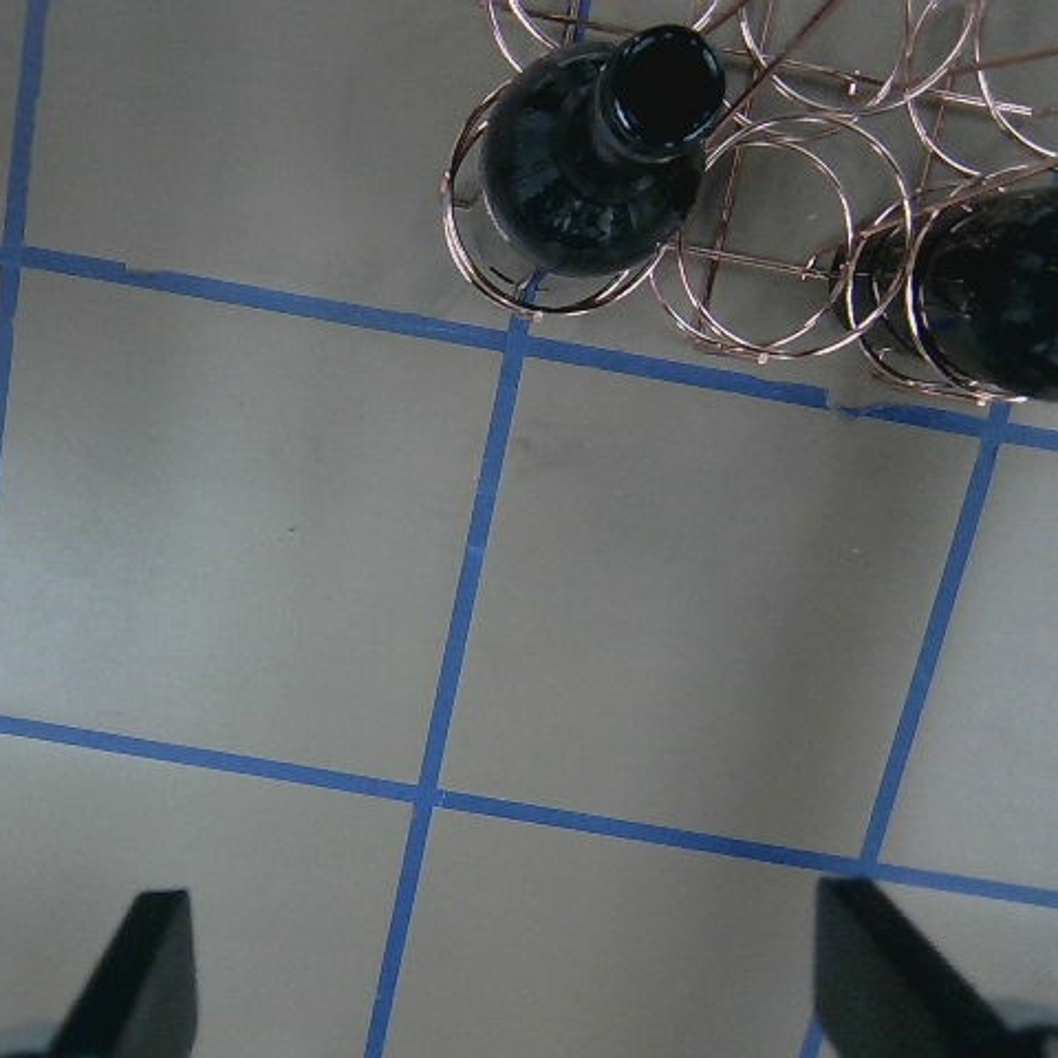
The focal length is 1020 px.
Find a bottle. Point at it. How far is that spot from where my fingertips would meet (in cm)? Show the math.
Where the fingertips would meet: at (498, 905), depth ≈ 16.0 cm
Bottle: at (633, 98), depth ≈ 23.0 cm
Ahead = object depth - fingertip depth = 23.0 - 16.0 = 7.0 cm
Right of the fingertips ≈ 3.5 cm
Down from the fingertips ≈ -15.6 cm
Straight-line distance = √(ahead² + right² + down²) = √(7.0² + 3.5² + (-15.6)²) = 17.5 cm
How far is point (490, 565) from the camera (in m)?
0.509
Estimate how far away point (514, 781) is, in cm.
53.2
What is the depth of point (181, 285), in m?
0.484
